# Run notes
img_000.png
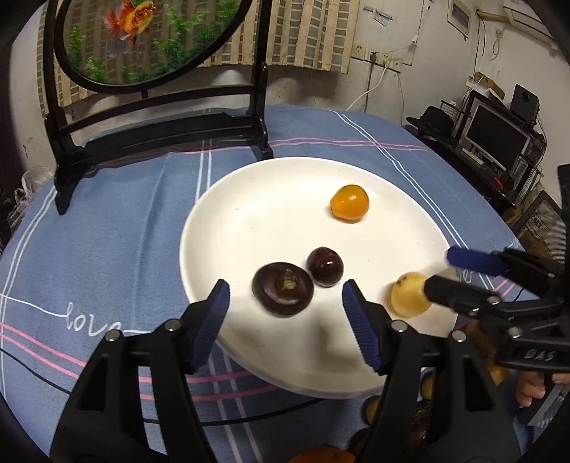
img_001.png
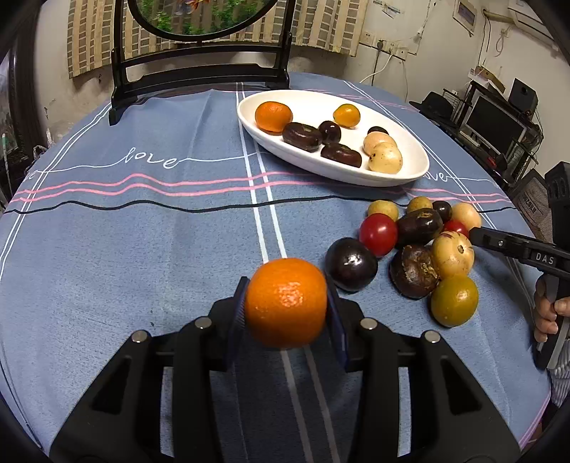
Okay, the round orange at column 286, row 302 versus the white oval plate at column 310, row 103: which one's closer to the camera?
The round orange
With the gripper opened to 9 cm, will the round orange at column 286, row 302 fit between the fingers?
Yes
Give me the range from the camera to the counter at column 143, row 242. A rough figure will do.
14 cm
